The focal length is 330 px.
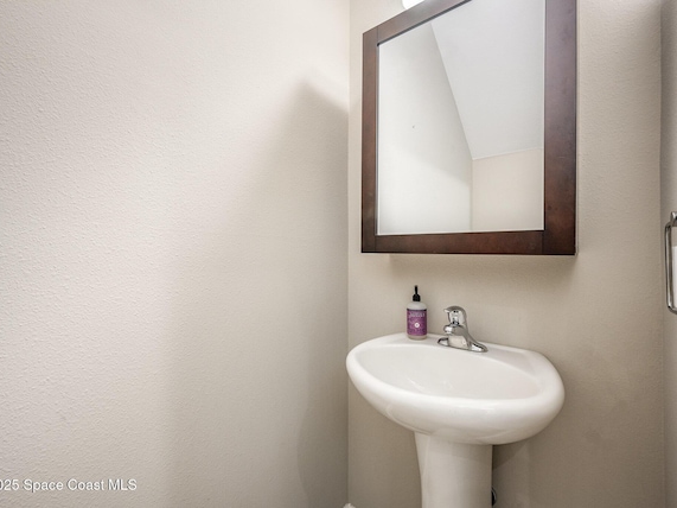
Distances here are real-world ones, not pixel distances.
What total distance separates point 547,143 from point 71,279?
1.13m

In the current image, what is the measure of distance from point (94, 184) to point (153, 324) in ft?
1.10

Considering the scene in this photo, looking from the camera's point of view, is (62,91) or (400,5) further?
(400,5)

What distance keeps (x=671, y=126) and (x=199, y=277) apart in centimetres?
116

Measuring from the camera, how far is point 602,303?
2.60 feet

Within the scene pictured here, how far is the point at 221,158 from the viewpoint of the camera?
3.07ft

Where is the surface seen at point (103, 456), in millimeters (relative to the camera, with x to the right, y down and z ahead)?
(-502, 434, 729)

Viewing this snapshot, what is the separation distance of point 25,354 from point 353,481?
1.15 metres

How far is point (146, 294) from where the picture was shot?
0.79m

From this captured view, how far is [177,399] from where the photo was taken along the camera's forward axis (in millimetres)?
845

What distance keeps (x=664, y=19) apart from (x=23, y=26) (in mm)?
1343

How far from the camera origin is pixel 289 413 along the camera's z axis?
110cm

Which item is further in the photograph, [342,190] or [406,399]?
[342,190]

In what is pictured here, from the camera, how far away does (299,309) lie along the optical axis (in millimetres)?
1141

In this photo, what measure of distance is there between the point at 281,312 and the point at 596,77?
1091mm

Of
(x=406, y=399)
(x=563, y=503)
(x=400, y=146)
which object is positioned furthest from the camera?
(x=400, y=146)

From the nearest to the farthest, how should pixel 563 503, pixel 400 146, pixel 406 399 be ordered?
pixel 406 399 → pixel 563 503 → pixel 400 146

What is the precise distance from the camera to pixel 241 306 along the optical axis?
38.4 inches

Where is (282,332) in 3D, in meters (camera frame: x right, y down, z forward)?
(-0.18, 0.26, 1.09)

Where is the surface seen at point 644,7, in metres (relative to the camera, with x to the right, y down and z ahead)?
(0.73, -0.59, 0.74)

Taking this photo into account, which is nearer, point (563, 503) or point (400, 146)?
point (563, 503)

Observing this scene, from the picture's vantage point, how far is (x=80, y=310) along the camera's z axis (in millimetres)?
703

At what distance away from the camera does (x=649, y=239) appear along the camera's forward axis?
0.74 metres
